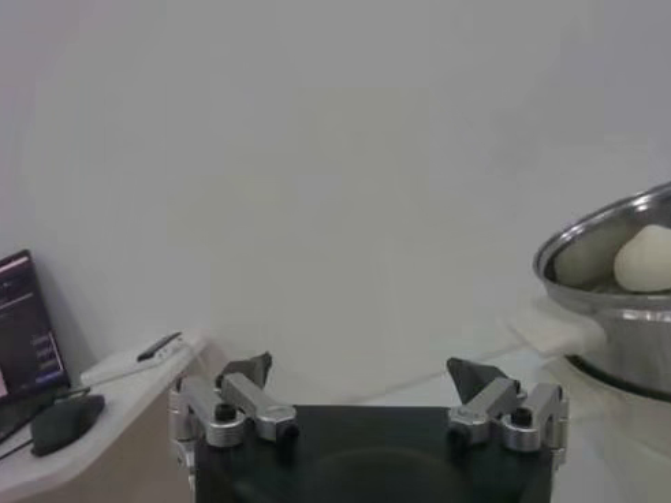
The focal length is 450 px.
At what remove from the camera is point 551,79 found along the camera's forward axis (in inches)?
25.57

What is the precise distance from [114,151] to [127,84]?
11.1 cm

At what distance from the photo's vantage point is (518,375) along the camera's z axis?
2.110ft

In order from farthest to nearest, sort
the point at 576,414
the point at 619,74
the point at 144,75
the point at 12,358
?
the point at 12,358 → the point at 144,75 → the point at 619,74 → the point at 576,414

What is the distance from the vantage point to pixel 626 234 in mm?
464

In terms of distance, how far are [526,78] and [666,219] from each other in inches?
11.89

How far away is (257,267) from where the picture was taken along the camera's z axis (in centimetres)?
75.1

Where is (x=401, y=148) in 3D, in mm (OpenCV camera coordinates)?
(101, -158, 694)

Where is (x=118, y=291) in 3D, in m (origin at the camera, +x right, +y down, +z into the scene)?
(-0.381, 0.071, 0.792)

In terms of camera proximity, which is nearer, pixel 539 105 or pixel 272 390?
pixel 539 105

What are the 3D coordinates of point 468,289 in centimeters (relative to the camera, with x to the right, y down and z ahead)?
(20.9, 6.0, 70.9)

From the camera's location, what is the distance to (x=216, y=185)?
74.2cm

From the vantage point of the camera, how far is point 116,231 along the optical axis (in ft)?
2.551

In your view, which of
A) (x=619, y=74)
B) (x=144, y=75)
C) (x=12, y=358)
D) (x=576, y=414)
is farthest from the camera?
(x=12, y=358)

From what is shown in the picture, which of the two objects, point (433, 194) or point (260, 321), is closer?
point (433, 194)

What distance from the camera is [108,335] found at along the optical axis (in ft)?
2.645

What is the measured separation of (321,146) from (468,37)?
26.7cm

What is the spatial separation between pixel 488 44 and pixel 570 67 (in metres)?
0.121

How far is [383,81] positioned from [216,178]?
30.5 cm

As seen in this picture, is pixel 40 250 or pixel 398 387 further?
pixel 40 250

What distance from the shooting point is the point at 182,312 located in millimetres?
780

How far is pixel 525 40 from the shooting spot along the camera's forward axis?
0.647 m

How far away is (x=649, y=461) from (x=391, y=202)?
18.52 inches
